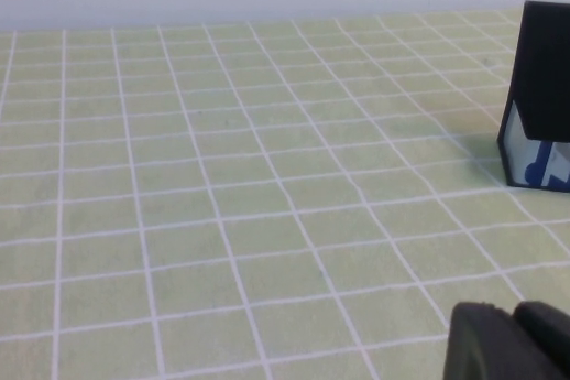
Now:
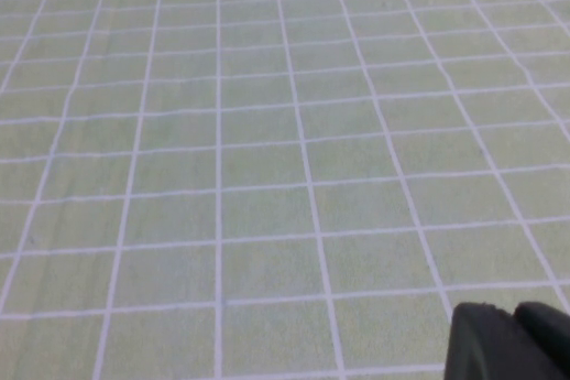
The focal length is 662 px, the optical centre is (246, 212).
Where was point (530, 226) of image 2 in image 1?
[369, 352]
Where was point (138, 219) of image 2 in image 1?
out of view
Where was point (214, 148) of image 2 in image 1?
[52, 282]
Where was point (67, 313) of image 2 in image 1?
out of view
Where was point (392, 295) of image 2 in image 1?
out of view
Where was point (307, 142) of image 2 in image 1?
[152, 271]
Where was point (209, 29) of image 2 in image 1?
[52, 148]
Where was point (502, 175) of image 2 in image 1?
[341, 299]
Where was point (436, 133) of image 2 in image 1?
[279, 256]
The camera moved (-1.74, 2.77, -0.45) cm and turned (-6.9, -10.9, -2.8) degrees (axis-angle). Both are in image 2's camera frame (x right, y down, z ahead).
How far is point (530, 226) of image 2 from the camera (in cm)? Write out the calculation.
Same point in image 1: (369, 352)
Lens distortion: small
Corrected for the turn = (369, 352) rotated by (6.9, 10.9, 2.8) degrees = (497, 285)
Disparity in y = 285 - 226 = 59 px
Pixels from centre = 285 - 212 = 73 px
Depth = (focal length * move down - pixels from centre * move ahead) / disparity = (662 * 2.77 - 73 * (-0.45)) / 59 = (1833.74 - (-32.85)) / 59 = 1866.59 / 59 = 31.6 cm
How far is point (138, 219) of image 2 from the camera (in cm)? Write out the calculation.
Same point in image 1: out of view, so can't triangulate
Depth ~ 35.0 cm
